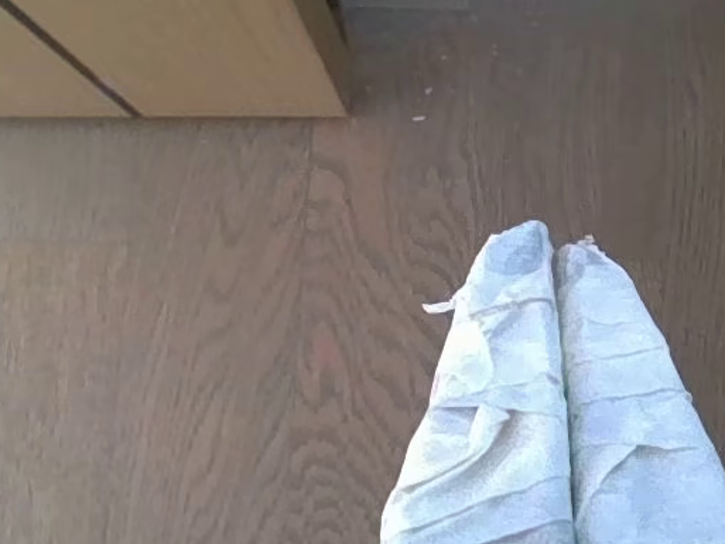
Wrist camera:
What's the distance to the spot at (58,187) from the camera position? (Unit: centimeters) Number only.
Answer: 71.7
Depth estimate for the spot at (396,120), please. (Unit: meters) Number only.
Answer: 0.702
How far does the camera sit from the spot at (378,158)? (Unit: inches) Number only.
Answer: 27.5
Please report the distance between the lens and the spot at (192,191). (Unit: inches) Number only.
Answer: 27.8
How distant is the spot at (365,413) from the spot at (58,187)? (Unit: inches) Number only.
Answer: 11.2
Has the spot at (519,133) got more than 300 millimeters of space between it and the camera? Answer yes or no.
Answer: yes
